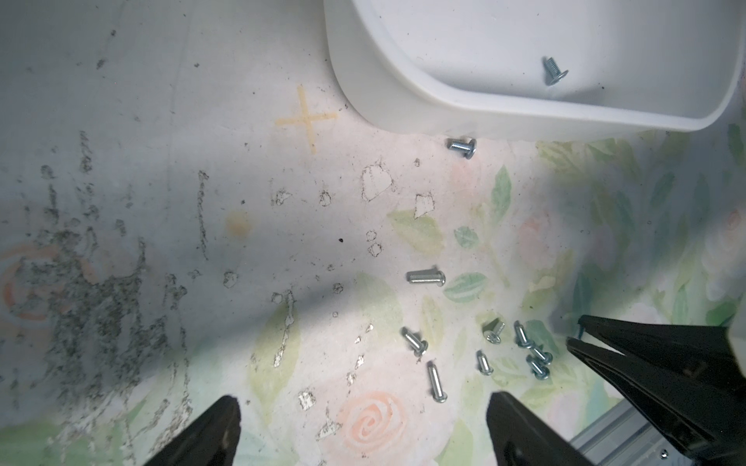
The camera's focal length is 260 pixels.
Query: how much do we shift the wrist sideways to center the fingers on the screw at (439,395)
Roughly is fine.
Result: Right: 5 cm.
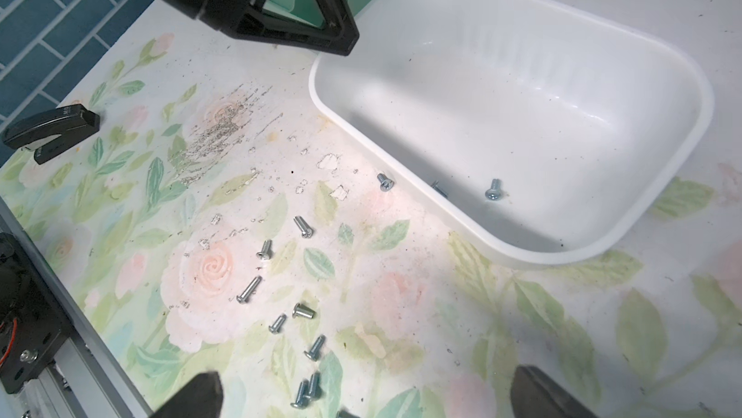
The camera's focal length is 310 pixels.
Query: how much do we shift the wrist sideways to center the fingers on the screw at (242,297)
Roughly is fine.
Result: Left: 10 cm.
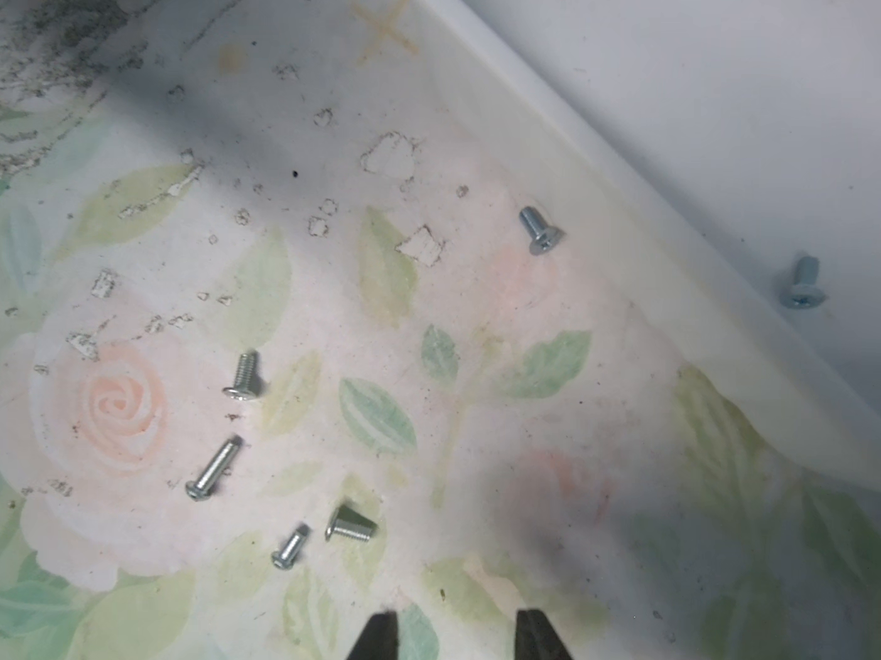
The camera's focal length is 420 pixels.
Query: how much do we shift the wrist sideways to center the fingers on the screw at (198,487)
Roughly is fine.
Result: Left: 9 cm.
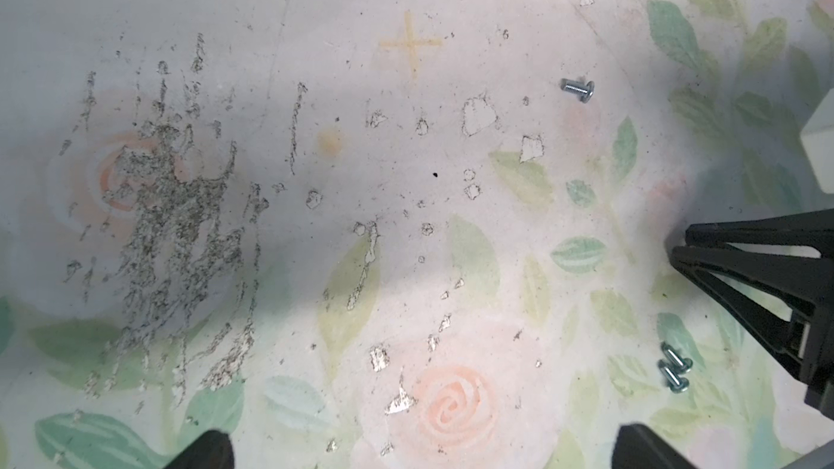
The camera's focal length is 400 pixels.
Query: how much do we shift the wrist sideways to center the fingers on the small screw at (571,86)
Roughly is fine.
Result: Right: 8 cm.
